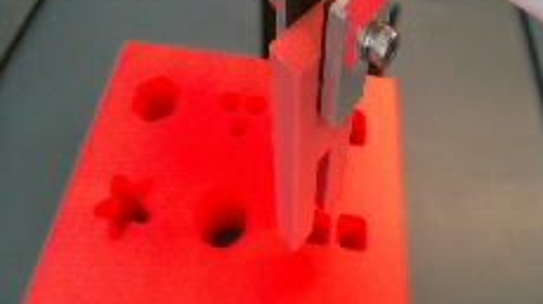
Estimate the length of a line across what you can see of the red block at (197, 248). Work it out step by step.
True size ≈ 22.6 cm
Endpoints: (46, 248), (402, 248)
Size in the image = 402 - 46 = 356 px
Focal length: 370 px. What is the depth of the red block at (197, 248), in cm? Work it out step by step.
Distance = focal length × true size / size in the image = 370 × 22.6 / 356 = 23.5 cm
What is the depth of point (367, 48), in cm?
10.8
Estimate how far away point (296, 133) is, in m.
0.139
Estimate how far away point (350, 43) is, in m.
0.112
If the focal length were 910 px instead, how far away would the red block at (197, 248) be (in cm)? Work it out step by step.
Distance = focal length × true size / size in the image = 910 × 22.6 / 356 = 57.8 cm
